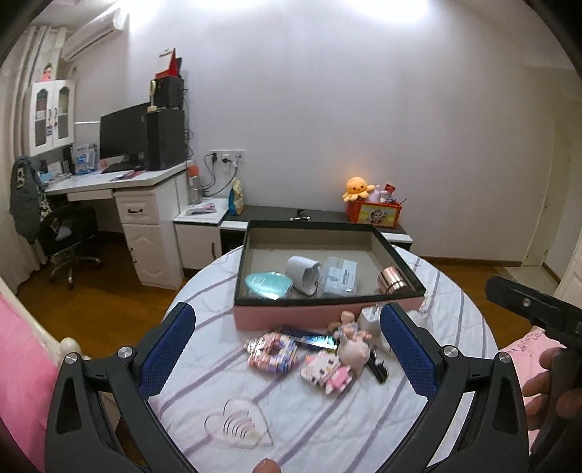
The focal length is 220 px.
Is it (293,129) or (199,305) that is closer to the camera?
(199,305)

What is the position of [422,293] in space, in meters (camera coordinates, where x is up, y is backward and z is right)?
(-0.082, -0.289, 0.208)

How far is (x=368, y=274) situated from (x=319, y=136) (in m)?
1.189

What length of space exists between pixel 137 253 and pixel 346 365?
1.378 m

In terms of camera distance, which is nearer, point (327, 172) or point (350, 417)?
point (350, 417)

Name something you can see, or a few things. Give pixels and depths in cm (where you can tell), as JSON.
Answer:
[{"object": "doll", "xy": [351, 340], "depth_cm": 23.8}, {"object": "white plug", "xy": [371, 318], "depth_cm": 25.9}, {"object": "round striped table", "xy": [327, 429], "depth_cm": 16.4}, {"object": "clear case", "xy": [340, 278]}, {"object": "low cabinet", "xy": [327, 217]}, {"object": "clear heart", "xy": [238, 424]}]

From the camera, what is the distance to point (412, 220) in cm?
157.1

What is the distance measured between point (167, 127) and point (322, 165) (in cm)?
102.1

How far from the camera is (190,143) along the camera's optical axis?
1377 millimetres

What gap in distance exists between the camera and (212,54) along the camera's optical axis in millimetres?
1069

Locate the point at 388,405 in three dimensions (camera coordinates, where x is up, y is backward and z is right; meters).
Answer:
(-0.190, -0.184, 0.118)

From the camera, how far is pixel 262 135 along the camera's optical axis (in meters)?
1.355

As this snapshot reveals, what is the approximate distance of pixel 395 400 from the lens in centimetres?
18.8

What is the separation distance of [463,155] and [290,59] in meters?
1.495

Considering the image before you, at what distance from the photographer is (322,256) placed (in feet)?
1.499

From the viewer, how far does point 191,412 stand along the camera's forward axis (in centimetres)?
16.9

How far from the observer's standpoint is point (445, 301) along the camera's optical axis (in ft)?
1.100

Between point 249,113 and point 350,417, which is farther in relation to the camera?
point 249,113
